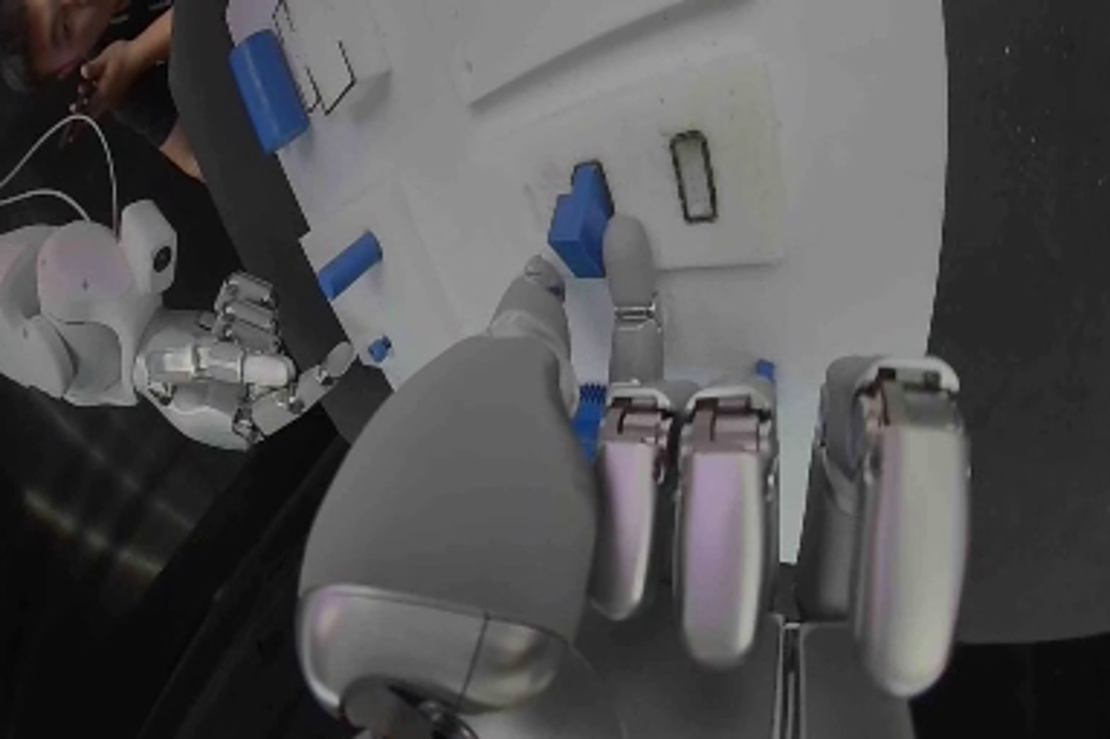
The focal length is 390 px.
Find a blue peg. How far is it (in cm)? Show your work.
Pixel: (581, 213)
Edges: (554, 214), (608, 222)
Span in the image = sqrt((608 - 554)^2 + (222 - 214)^2) = 55 px
Physical span ≈ 1.9 cm
Distance from the camera = focal length * physical span / span in the image = 390 * 1.9 / 55 = 13.5 cm
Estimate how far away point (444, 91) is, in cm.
15.3
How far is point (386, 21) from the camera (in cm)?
14.7
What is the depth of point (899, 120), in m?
0.078
